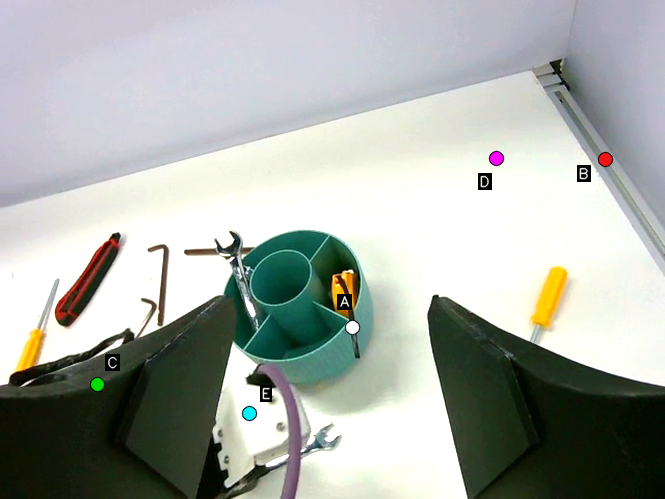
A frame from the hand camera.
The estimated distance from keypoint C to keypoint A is 30.4 cm.
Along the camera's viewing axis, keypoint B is 52.4 cm out.
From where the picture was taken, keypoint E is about 27.8 cm away.
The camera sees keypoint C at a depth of 6.9 cm.
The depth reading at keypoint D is 55.0 cm.
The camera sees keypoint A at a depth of 36.3 cm.
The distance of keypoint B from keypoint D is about 13.5 cm.
